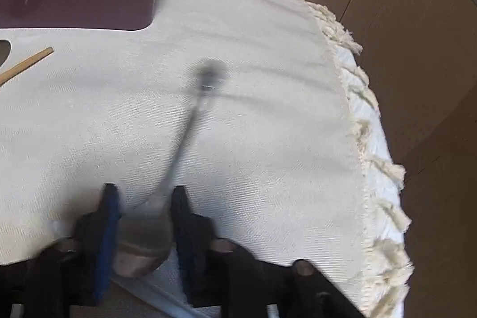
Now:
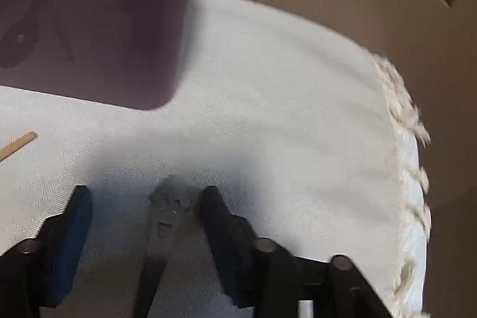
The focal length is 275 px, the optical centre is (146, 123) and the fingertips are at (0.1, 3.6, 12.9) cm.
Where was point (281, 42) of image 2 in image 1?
out of view
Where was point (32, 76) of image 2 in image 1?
[41, 19]
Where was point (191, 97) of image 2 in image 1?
[165, 22]
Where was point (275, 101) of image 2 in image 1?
[230, 23]
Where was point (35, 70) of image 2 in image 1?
[43, 14]
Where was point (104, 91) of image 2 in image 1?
[100, 20]
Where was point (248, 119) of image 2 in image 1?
[211, 33]
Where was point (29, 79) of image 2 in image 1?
[39, 20]
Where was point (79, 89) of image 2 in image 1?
[80, 22]
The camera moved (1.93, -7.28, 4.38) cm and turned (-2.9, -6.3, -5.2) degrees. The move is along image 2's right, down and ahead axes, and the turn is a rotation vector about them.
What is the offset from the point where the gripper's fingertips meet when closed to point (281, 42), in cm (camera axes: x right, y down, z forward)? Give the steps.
In image 1: out of view, so can't triangulate
Depth by eye: about 18.6 cm
Right of the camera: about 10.4 cm
Down from the camera: about -6.2 cm
Offset = (right, down, depth) - fingertips = (10.4, -6.2, 18.6) - (0.1, 3.6, 12.9) = (10.3, -9.8, 5.7) cm
Between the fingers? no
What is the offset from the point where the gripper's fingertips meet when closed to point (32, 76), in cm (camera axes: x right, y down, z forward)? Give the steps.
In image 1: (41, 19)
Lens distortion: too large to triangulate
Depth by eye: about 14.7 cm
Right of the camera: about -6.5 cm
Down from the camera: about -2.6 cm
Offset = (right, down, depth) - fingertips = (-6.5, -2.6, 14.7) - (0.1, 3.6, 12.9) = (-6.6, -6.2, 1.8) cm
Between the fingers? no
